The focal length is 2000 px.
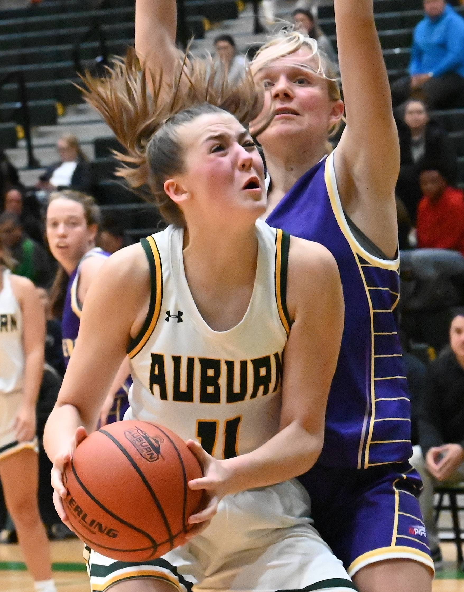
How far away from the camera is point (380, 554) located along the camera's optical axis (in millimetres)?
4707

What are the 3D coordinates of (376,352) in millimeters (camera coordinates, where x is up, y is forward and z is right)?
(-145, 5090, 367)

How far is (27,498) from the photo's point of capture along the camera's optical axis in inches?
388

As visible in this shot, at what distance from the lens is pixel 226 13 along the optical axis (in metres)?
23.9

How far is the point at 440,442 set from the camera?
1083 cm

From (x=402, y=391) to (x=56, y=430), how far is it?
1041 millimetres

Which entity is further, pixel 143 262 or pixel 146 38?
pixel 146 38

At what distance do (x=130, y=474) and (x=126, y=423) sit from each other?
0.23 meters

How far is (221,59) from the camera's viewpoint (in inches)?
216

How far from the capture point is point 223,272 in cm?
482

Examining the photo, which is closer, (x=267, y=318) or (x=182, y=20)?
(x=267, y=318)

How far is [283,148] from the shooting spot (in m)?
5.61

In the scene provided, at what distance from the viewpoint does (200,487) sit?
13.6 ft

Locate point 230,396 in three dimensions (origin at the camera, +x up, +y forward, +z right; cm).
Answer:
(-24, 470, 0)

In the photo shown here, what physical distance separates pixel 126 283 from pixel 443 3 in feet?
42.4

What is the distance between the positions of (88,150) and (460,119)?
5.71 m

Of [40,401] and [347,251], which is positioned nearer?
[347,251]

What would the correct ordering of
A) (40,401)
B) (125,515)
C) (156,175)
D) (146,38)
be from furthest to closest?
1. (40,401)
2. (146,38)
3. (156,175)
4. (125,515)

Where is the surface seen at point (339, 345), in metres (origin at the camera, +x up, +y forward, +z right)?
(-0.12, 4.80, 0.26)

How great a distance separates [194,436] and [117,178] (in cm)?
1506

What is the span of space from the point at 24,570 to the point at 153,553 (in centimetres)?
772

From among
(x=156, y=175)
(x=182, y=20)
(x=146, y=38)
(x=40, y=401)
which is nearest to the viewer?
(x=156, y=175)

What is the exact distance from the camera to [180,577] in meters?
4.62
